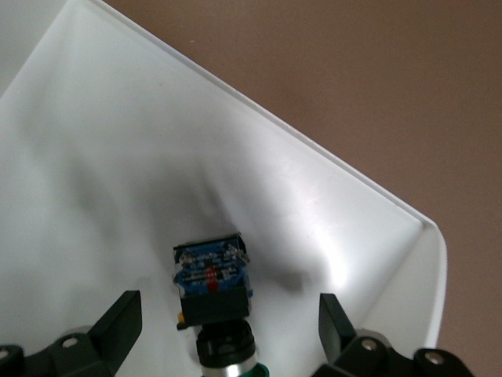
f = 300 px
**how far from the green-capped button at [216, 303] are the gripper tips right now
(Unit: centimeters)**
2.0 centimetres away.

